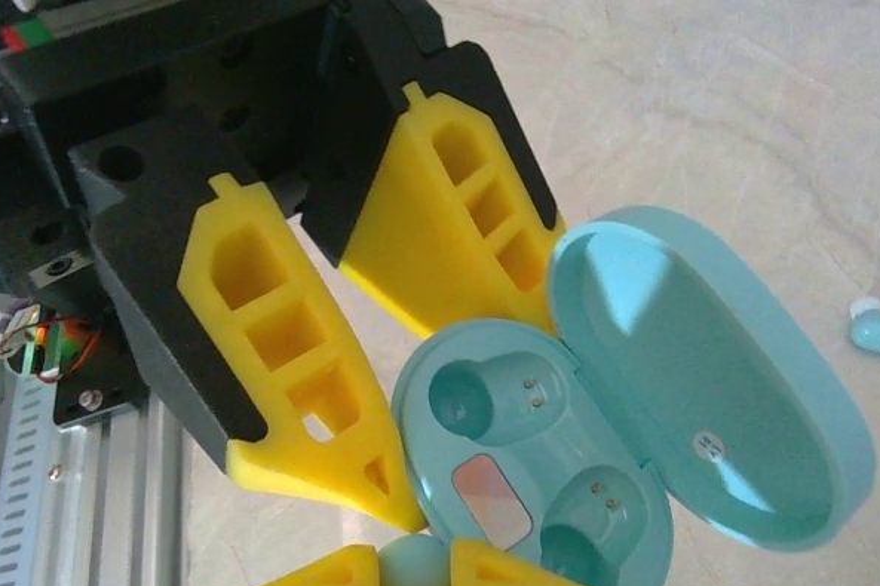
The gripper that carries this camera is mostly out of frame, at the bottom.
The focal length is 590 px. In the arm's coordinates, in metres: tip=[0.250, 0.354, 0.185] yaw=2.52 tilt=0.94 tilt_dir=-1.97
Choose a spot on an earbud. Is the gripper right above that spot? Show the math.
Earbud: at (870, 315)
Where the gripper would land: (416, 578)
Offset right in the image: about 0.148 m
Offset up in the image: about 0.109 m
Image right, in the arm's axes = (cos(yaw), sin(yaw)) = (cos(2.52), sin(2.52)) = (-0.813, 0.582)
Image up, in the arm's axes = (-sin(yaw), cos(yaw)) = (-0.582, -0.813)
Move = offset right * image right + offset up * image up = 0.148 * (-0.813, 0.582) + 0.109 * (-0.582, -0.813) = (-0.184, -0.002) m
New position = tip + move = (0.250, 0.354) + (-0.184, -0.002) = (0.066, 0.352) m
Distance to move = sqrt((-0.184)^2 + (-0.002)^2) = 0.184 m
Lined up (within 0.02 m)? 0.184 >= 0.02, so no
